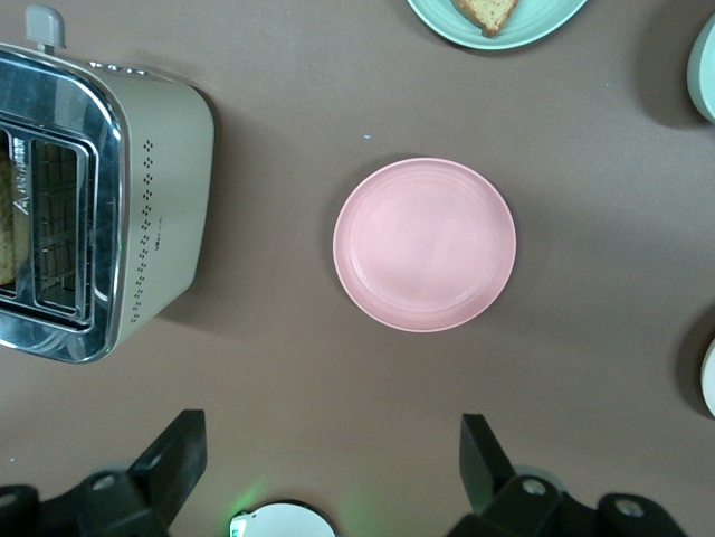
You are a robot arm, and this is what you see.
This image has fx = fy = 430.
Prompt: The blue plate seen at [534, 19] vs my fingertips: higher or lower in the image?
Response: higher

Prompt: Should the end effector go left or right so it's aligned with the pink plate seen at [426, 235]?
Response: right

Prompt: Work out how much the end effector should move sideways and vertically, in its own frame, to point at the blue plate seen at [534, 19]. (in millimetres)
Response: right 172 millimeters / up 277 millimeters

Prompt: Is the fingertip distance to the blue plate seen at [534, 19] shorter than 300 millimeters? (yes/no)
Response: no

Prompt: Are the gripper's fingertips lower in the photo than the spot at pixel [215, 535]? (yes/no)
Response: no

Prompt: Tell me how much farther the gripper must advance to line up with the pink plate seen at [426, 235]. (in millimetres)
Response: 334 millimeters

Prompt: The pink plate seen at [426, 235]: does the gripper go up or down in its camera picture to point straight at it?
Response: up

